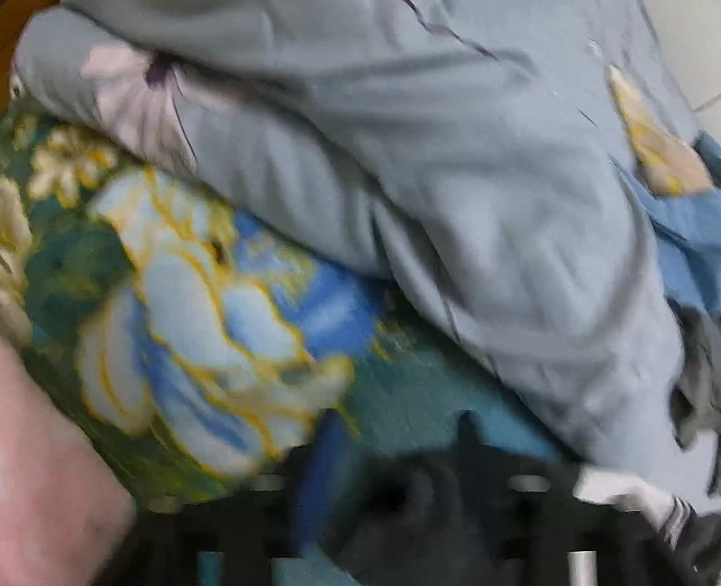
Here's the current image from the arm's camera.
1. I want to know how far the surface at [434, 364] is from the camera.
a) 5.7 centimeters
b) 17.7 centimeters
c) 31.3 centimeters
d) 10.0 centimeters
b
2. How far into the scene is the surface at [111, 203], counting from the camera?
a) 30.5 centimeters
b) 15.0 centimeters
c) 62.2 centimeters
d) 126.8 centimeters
b
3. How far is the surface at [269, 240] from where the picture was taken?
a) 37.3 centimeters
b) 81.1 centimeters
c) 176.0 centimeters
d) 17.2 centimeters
d
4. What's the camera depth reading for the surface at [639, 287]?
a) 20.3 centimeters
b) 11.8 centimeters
b
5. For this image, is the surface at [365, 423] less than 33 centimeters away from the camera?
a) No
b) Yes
b
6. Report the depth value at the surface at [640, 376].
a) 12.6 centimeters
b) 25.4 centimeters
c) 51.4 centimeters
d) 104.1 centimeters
a
